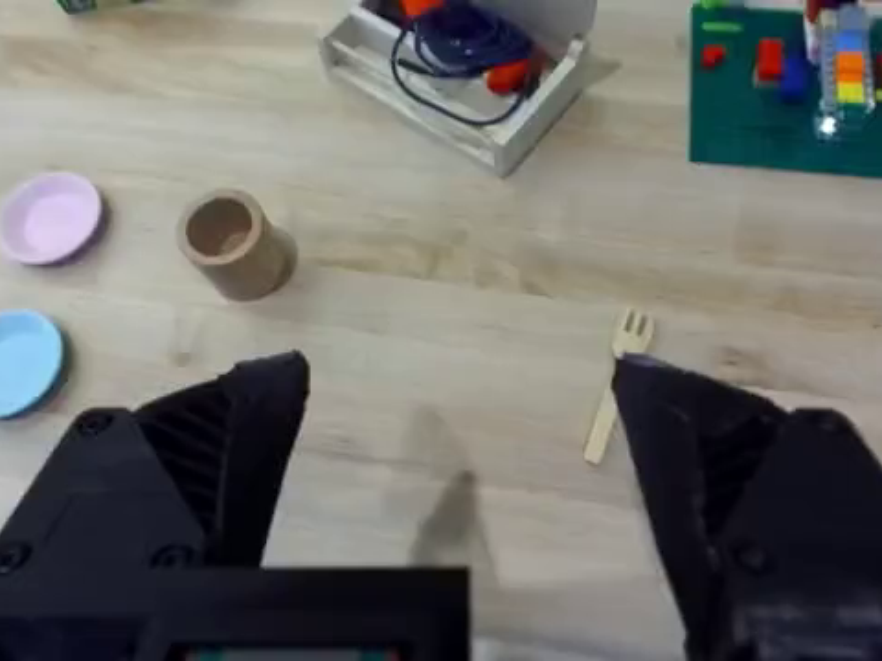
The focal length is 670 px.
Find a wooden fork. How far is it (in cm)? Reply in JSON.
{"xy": [636, 327], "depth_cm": 46.2}
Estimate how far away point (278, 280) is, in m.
0.483
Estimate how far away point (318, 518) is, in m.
0.428
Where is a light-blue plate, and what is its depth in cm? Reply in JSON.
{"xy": [6, 355], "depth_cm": 47.4}
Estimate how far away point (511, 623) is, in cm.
40.1
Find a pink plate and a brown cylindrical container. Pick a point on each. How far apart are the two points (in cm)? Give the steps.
Pink plate: pixel (52, 210), depth ~ 51.7 cm
Brown cylindrical container: pixel (236, 246), depth ~ 47.6 cm
Gap in the image plane ~ 15.9 cm
Depth gap = 51.7 - 47.6 = 4.1 cm
Distance = sqrt(gap in the image plane**2 + depth gap**2) = sqrt(15.9**2 + 4.1**2) = 16.4 cm
